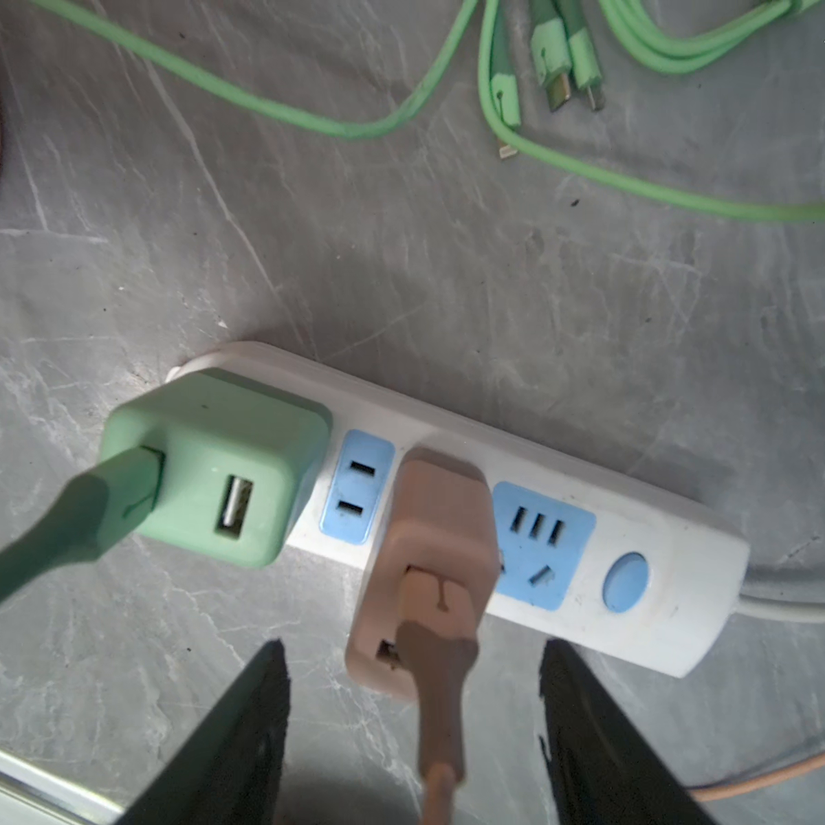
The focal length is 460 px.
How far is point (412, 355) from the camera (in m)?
0.16
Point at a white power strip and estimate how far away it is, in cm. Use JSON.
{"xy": [687, 565], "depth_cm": 14.6}
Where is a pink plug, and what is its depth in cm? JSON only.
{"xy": [435, 520], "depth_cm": 9.9}
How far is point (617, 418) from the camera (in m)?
0.17
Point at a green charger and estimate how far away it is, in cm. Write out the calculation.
Position in the image: (213, 464)
Edge pixels: (105, 427), (305, 494)
Size in the image = √((305 - 105)² + (494 - 427)²) = 211 px
True size ≈ 4.1 cm
Distance = focal length · true size / size in the image = 460 · 4.1 / 211 = 8.9 cm
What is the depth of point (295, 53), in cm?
14.7
